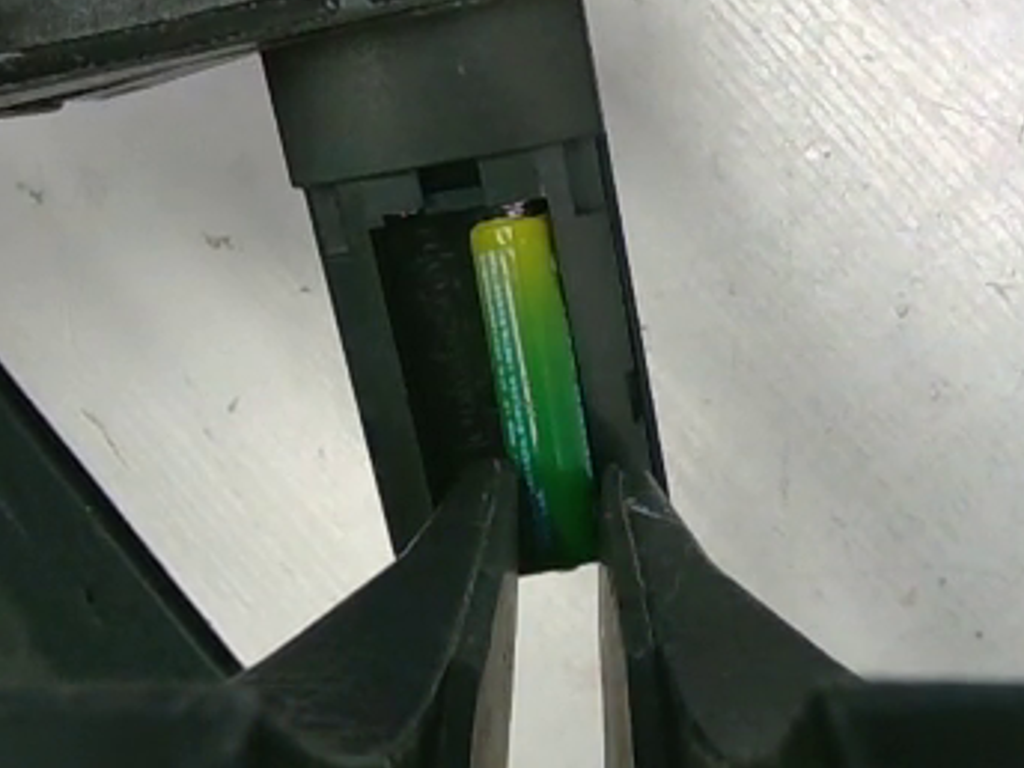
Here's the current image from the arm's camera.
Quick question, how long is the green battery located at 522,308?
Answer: I'd say 1.7 inches.
